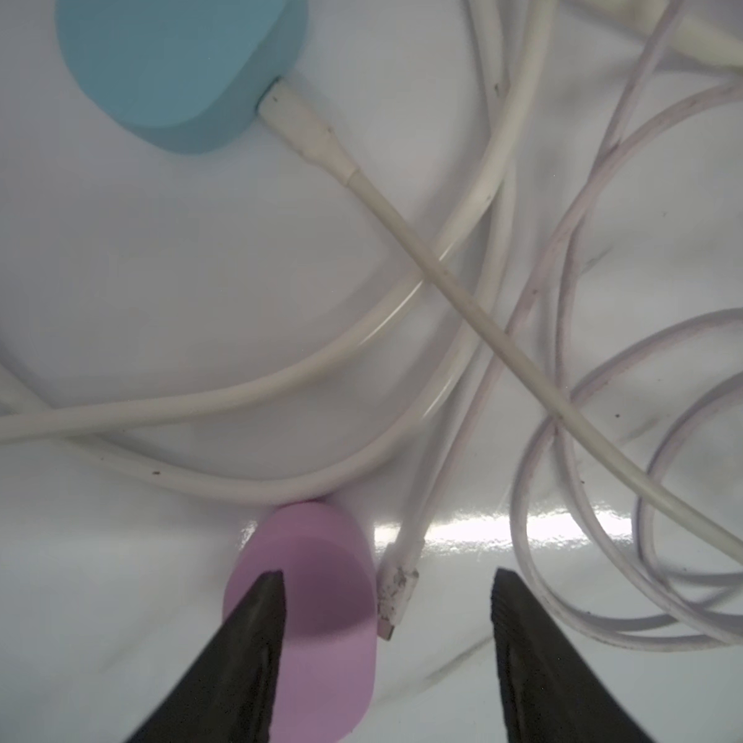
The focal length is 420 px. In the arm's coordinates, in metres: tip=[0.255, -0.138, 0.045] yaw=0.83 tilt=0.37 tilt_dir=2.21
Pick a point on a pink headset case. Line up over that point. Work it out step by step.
Pink headset case: pixel (310, 598)
Going straight down, the gripper lands at: (383, 523)
Gap right in the picture ≈ -0.019 m
Gap up in the picture ≈ -0.003 m
Picture right, in the arm's axes = (cos(yaw), sin(yaw)) = (cos(0.83), sin(0.83)) = (0.675, 0.738)
Picture up, in the arm's axes = (-sin(yaw), cos(yaw)) = (-0.738, 0.675)
Move = gap right * picture right + gap up * picture up = -0.019 * (0.675, 0.738) + (-0.003) * (-0.738, 0.675) = (-0.011, -0.016) m
Goal = tip + move = (0.255, -0.138) + (-0.011, -0.016) = (0.244, -0.154) m
Distance to move = sqrt((-0.011)^2 + (-0.016)^2) = 0.019 m
Lined up before moving (within 0.02 m)? 0.019 < 0.02, so yes
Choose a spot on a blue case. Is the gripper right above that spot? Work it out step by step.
Blue case: pixel (175, 64)
Going straight down, the gripper lands at: (383, 523)
Gap right in the picture ≈ -0.044 m
Gap up in the picture ≈ 0.109 m
Picture right, in the arm's axes = (cos(yaw), sin(yaw)) = (cos(0.83), sin(0.83)) = (0.675, 0.738)
Picture up, in the arm's axes = (-sin(yaw), cos(yaw)) = (-0.738, 0.675)
Move = gap right * picture right + gap up * picture up = -0.044 * (0.675, 0.738) + 0.109 * (-0.738, 0.675) = (-0.110, 0.041) m
Goal = tip + move = (0.255, -0.138) + (-0.110, 0.041) = (0.145, -0.097) m
Distance to move = sqrt((-0.110)^2 + 0.041^2) = 0.117 m
Lined up (within 0.02 m)? 0.117 >= 0.02, so no
